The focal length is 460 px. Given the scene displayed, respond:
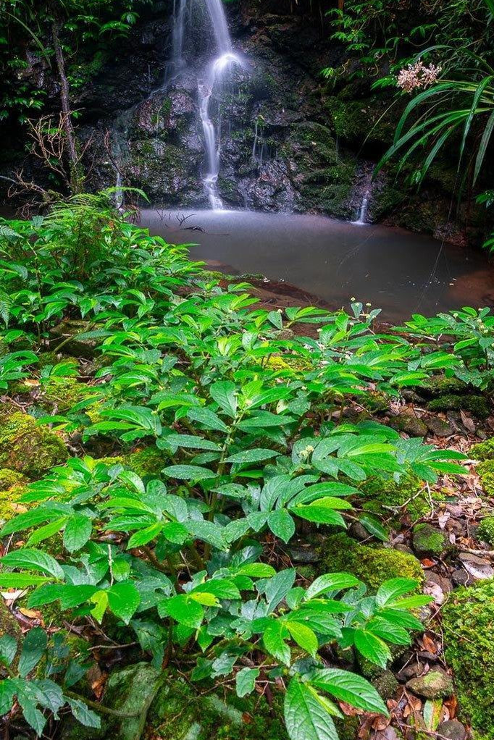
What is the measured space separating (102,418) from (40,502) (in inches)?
14.7

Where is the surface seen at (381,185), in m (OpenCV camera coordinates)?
(1.80, -2.53, 6.06)

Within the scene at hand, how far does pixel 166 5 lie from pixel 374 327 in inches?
274

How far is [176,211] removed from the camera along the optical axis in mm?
6639

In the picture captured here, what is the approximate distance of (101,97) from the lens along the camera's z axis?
22.3 ft

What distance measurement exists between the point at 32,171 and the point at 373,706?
25.2 ft

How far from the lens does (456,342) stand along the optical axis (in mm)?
2218

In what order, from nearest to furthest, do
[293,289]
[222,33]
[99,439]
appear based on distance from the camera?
1. [99,439]
2. [293,289]
3. [222,33]

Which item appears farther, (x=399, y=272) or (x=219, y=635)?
(x=399, y=272)

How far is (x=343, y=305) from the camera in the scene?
13.1 ft

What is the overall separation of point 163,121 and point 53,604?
7.35 metres

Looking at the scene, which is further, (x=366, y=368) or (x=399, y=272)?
(x=399, y=272)

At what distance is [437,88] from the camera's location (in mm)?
4123

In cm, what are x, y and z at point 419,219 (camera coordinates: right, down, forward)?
(216, -193, 572)

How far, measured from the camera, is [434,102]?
15.8 feet

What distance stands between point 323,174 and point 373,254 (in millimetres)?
2124

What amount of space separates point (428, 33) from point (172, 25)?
4200 millimetres

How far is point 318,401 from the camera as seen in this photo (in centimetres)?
179

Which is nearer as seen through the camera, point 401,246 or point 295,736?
point 295,736

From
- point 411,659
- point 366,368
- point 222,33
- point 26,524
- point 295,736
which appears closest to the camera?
point 295,736

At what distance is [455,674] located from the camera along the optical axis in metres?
1.13

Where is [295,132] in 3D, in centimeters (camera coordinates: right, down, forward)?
(73, -368, 676)

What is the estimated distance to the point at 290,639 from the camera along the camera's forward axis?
119 cm
